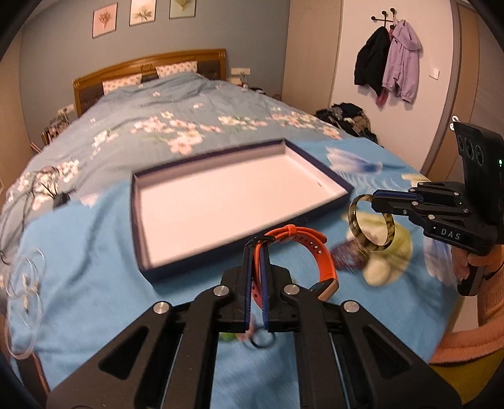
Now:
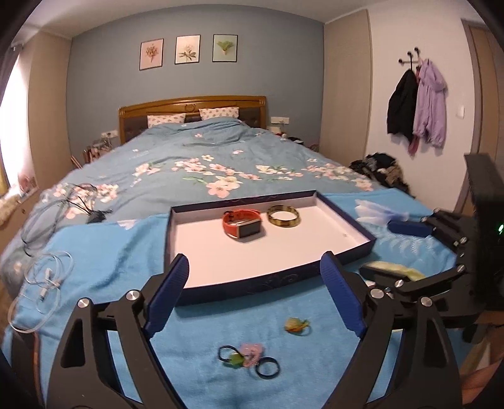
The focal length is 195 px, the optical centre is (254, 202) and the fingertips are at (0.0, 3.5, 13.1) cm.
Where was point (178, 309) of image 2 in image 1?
[156, 285]
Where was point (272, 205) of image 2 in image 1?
[240, 157]
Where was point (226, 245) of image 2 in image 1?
[195, 206]
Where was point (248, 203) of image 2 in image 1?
[213, 157]
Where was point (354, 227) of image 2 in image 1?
[328, 175]
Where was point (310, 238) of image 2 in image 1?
[283, 189]
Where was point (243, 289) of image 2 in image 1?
[219, 255]
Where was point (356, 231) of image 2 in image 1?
[331, 180]
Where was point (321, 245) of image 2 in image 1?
[296, 196]
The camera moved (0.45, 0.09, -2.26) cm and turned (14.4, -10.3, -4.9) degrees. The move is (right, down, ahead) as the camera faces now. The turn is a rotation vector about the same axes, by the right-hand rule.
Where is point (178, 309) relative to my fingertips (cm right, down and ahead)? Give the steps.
Match in image 1: (156, 285)
Lens distortion: too large to triangulate
Depth by eye ≈ 18.0 cm
Right of the camera ≈ -8.4 cm
Down from the camera ≈ 11.8 cm
From the fingertips = (right, down, depth) − fingertips = (-8.4, 11.8, 18.0) − (0.0, 3.5, 13.1) = (-8.4, 8.3, 4.9) cm
Is that point where the fingertips would close? no
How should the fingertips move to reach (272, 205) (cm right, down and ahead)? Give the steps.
Match in image 1: (240, 157)
Lens distortion: small
Corrected for the turn = (240, 157) rotated by (-14.4, 10.3, 4.9) degrees = (277, 207)
Shift in x = 277 − 272 = 5 px, too small to triangulate
Depth by eye ≈ 38.1 cm
Right of the camera = (x − centre x) × depth ÷ focal length = (272 − 254) × 38.1 ÷ 195 = 3.5 cm
Down from the camera = (y − centre y) × depth ÷ focal length = (205 − 202) × 38.1 ÷ 195 = 0.6 cm
From the fingertips = (right, down, depth) − fingertips = (3.5, 0.6, 38.1) − (0.0, 3.5, 13.1) = (3.5, -2.9, 25.0) cm
Is that point where the fingertips would close? no
